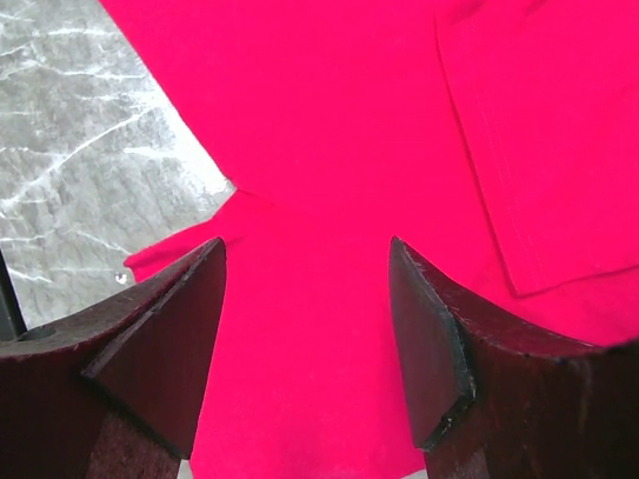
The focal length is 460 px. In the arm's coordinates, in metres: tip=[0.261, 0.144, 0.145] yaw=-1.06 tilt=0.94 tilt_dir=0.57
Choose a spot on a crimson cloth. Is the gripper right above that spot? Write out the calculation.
Crimson cloth: at (461, 85)
Where the gripper would land: (332, 239)
Error right in the image ~ 0.078 m
Error up in the image ~ 0.093 m
Image right, in the arm's axes = (cos(yaw), sin(yaw)) = (cos(-1.06), sin(-1.06)) = (0.489, -0.872)
Image up, in the arm's axes = (-sin(yaw), cos(yaw)) = (0.872, 0.489)
Move = error right * image right + error up * image up = 0.078 * (0.489, -0.872) + 0.093 * (0.872, 0.489) = (0.119, -0.023) m
New position = tip + move = (0.261, 0.144) + (0.119, -0.023) = (0.380, 0.121) m
Length of the move = sqrt(0.119**2 + (-0.023)**2) = 0.121 m
Lined up (within 0.02 m)? 0.121 >= 0.02, so no
